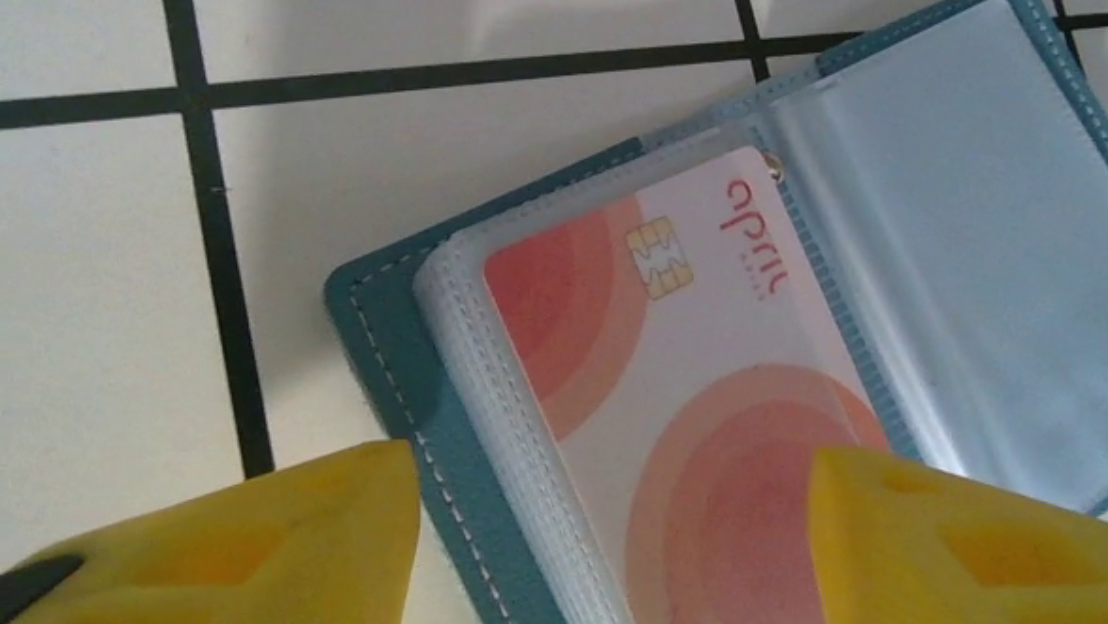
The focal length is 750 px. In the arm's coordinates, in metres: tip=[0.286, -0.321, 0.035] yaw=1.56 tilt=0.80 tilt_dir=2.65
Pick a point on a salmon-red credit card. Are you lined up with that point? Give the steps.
Salmon-red credit card: pixel (698, 413)
Going straight down, the gripper lands at: (576, 472)
Offset right in the picture ≈ 0.019 m
Offset up in the picture ≈ 0.007 m
Picture right, in the arm's axes = (cos(yaw), sin(yaw)) = (cos(1.56), sin(1.56)) = (0.011, 1.000)
Picture up, in the arm's axes = (-sin(yaw), cos(yaw)) = (-1.000, 0.011)
Move = offset right × picture right + offset up × picture up = 0.019 × (0.011, 1.000) + 0.007 × (-1.000, 0.011) = (-0.007, 0.019) m
New position = tip + move = (0.286, -0.321) + (-0.007, 0.019) = (0.279, -0.302) m
Length of the move = √((-0.007)² + 0.019²) = 0.02025 m
Lined up (within 0.02 m)? 0.02025 ≥ 0.02, so no
